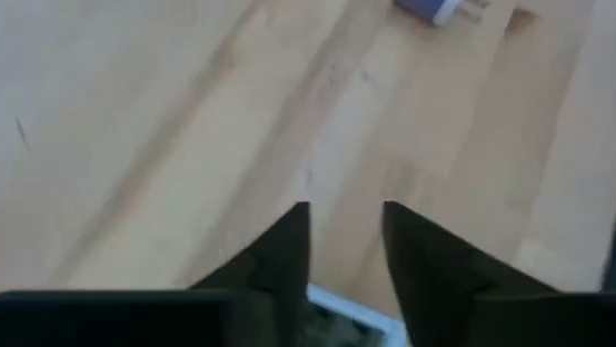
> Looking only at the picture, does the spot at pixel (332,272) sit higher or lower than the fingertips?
lower
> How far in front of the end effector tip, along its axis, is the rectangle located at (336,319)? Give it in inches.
0.8 in
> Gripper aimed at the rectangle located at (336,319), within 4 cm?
no
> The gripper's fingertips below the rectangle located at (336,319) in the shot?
no
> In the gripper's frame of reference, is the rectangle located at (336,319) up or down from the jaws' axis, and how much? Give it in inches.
down: 2.4 in
